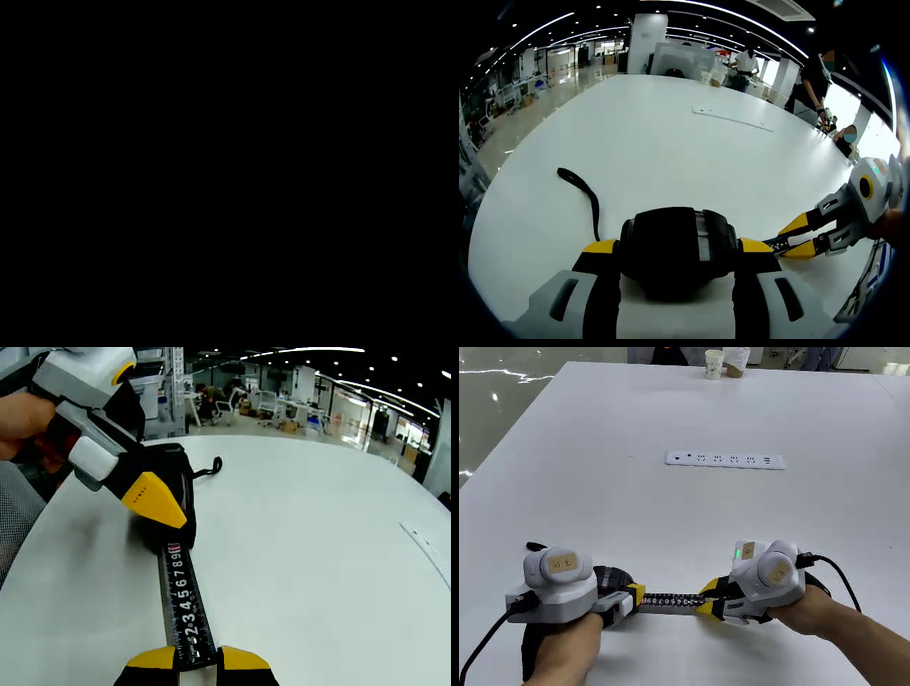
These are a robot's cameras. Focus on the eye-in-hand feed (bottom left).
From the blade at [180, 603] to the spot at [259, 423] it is 461.3 cm.
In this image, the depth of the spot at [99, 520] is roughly 22.9 cm.
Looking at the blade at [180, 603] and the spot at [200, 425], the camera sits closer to the blade at [180, 603].
